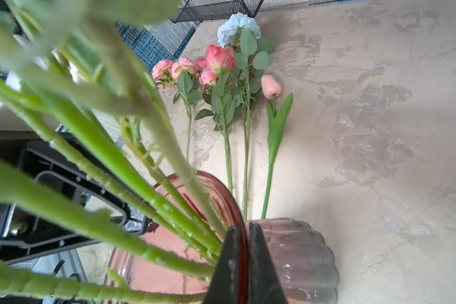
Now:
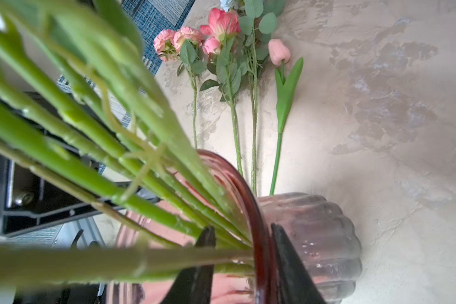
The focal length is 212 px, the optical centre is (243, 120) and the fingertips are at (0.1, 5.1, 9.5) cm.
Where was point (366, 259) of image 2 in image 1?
[352, 294]
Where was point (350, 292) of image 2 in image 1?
out of view
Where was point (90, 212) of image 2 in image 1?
[80, 243]
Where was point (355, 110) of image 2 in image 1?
[341, 145]
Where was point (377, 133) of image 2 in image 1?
[361, 168]
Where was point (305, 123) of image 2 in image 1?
[295, 155]
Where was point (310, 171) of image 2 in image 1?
[299, 202]
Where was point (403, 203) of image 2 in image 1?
[386, 237]
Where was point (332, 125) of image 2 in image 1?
[320, 158]
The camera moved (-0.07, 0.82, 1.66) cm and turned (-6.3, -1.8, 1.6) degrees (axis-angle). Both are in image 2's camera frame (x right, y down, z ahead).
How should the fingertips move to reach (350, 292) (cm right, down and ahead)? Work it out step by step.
In image 1: out of view, so can't triangulate
Depth by eye ≈ 21.1 cm
Right of the camera ≈ 10.7 cm
Down from the camera ≈ 16.0 cm
From the fingertips = (right, down, depth) − fingertips = (10.7, 16.0, 21.1) − (0.1, 5.1, 9.5) = (10.6, 10.9, 11.6) cm
Is that point where the fingertips would close? no
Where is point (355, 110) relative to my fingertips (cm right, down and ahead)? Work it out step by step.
In image 1: (341, 145)
Lens distortion: small
Without the rotation = (341, 145) rotated by (6.3, 1.8, -1.6) degrees = (349, 119)
Disparity in y = 119 − 110 = 9 px, too small to triangulate
Depth by eye ≈ 29.0 cm
Right of the camera ≈ 15.4 cm
Down from the camera ≈ -1.2 cm
From the fingertips = (right, down, depth) − fingertips = (15.4, -1.2, 29.0) − (0.1, 5.1, 9.5) = (15.3, -6.3, 19.5) cm
Is that point where the fingertips would close? no
